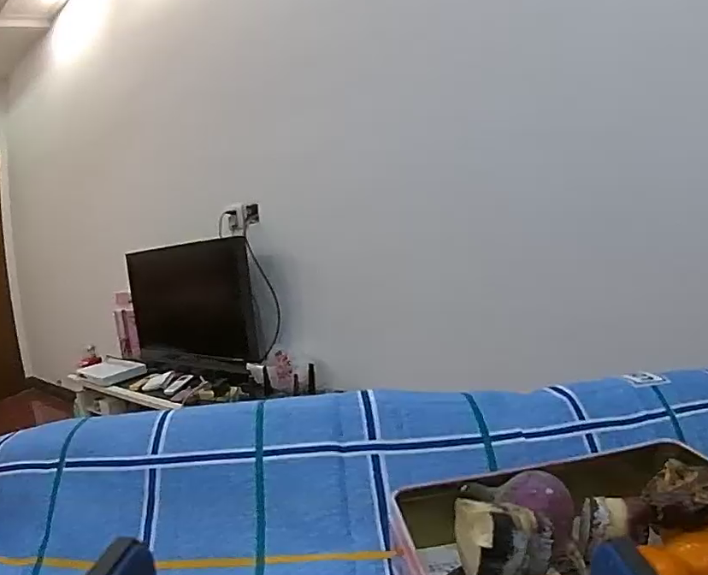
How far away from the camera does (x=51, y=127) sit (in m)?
2.99

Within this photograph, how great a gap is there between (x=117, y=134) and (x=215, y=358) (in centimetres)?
138.3

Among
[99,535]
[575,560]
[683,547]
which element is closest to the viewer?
[683,547]

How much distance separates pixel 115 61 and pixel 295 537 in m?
2.82

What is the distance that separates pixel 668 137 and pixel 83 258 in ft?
9.53

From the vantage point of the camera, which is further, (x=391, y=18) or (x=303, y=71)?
(x=303, y=71)

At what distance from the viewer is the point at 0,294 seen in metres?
3.65

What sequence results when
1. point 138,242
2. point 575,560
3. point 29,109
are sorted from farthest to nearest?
point 29,109, point 138,242, point 575,560

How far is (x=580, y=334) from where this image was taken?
121.7 centimetres

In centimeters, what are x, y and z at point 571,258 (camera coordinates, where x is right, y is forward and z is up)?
(53.1, 121.5, 8.6)

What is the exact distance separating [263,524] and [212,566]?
0.04m

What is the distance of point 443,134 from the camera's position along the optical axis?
139.4 centimetres

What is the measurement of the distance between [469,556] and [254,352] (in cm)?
163.9

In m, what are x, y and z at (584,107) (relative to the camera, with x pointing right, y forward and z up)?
(0.548, 1.148, 0.465)

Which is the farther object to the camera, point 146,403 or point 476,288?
point 146,403

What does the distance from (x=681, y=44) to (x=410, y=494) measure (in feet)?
4.06

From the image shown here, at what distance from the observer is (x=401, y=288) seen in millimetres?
1529

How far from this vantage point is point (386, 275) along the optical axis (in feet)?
5.11

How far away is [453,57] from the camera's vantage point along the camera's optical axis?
4.406 feet

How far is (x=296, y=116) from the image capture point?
1701 millimetres

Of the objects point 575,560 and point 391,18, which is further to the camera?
point 391,18

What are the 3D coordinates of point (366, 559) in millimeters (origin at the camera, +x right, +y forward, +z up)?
(7, 275, -156)

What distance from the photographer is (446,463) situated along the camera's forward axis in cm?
32.8
